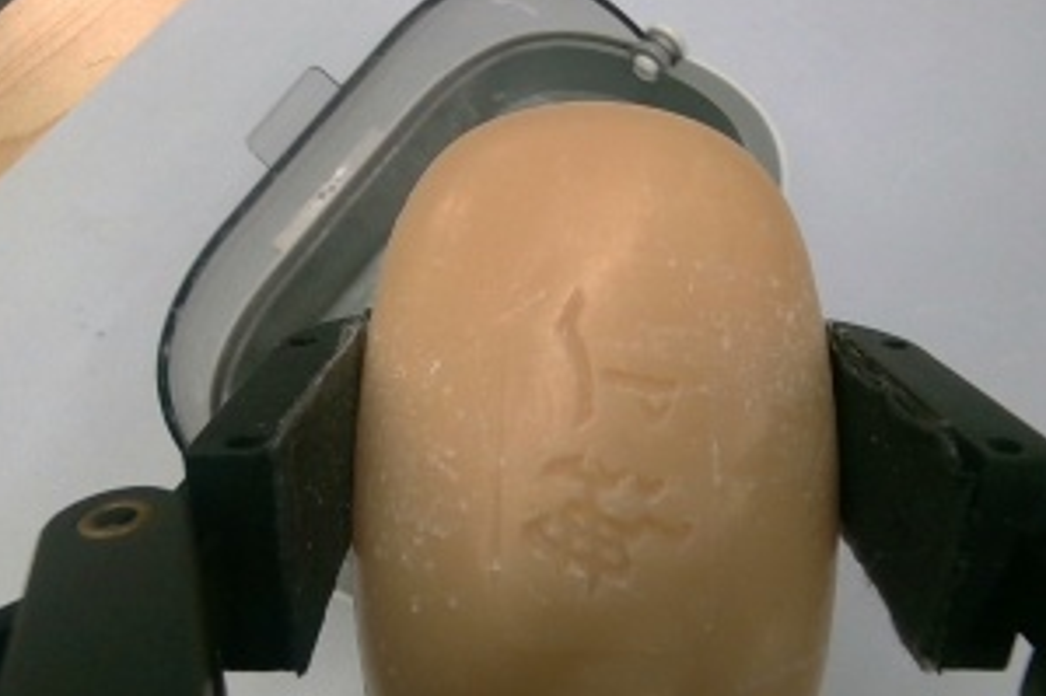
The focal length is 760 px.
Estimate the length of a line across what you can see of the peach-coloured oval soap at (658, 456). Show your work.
Physical size ≈ 5.8 cm
Opposite edges: (358, 456), (834, 456)
Size in pixels = 834 - 358 = 476 px
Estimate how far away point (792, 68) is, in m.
0.204
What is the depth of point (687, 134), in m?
0.099
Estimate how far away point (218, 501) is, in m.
0.073
